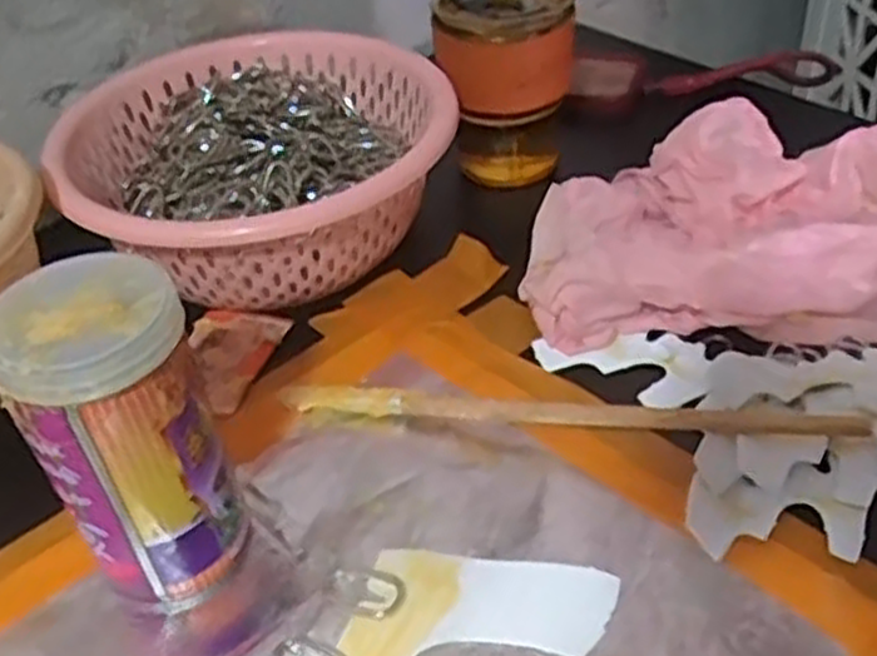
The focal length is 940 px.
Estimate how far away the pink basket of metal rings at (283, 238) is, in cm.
55.5
